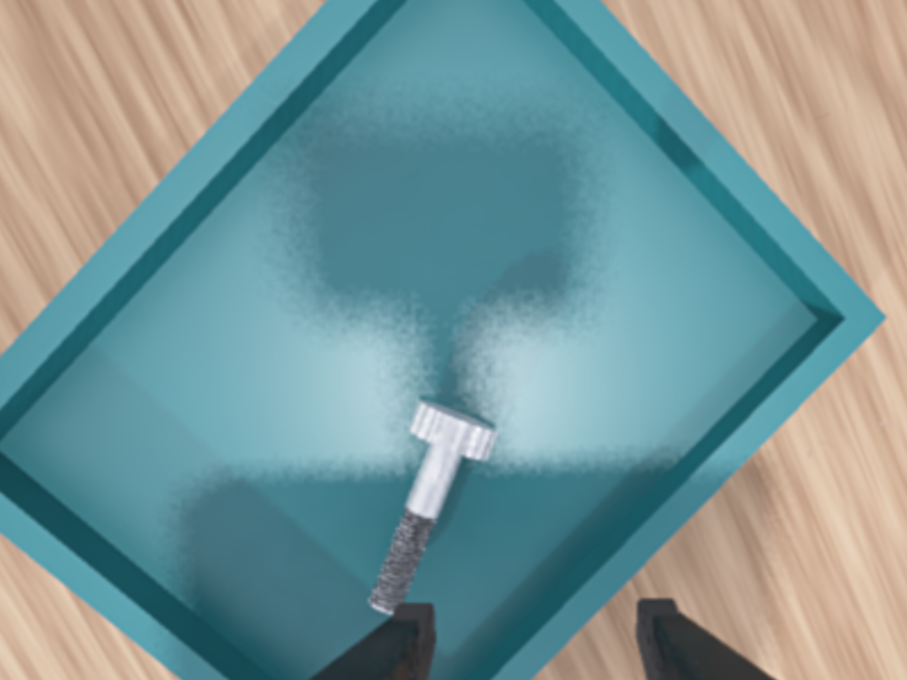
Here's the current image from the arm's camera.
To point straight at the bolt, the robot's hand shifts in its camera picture up.
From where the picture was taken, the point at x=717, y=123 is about 20.0 cm away.
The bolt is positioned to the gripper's left.
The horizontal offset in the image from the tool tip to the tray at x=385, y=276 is 3.4 cm to the left.
